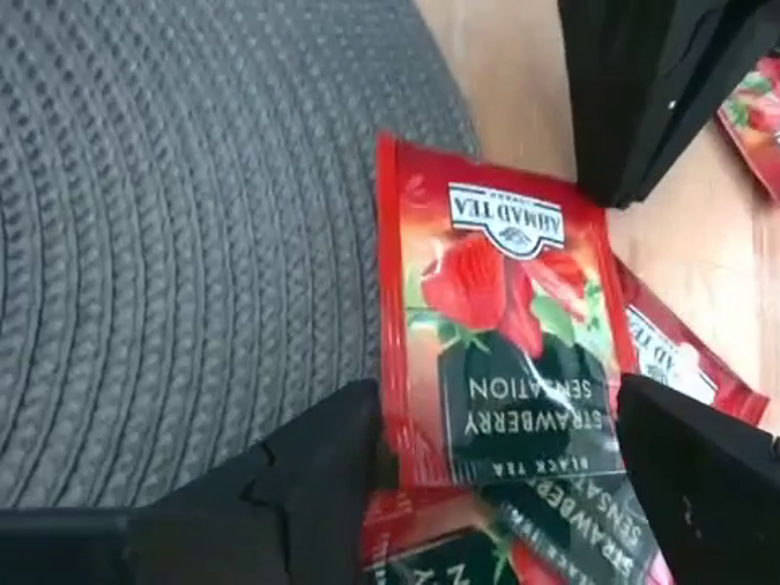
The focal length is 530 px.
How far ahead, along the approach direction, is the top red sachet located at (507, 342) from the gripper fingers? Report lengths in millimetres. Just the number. 8
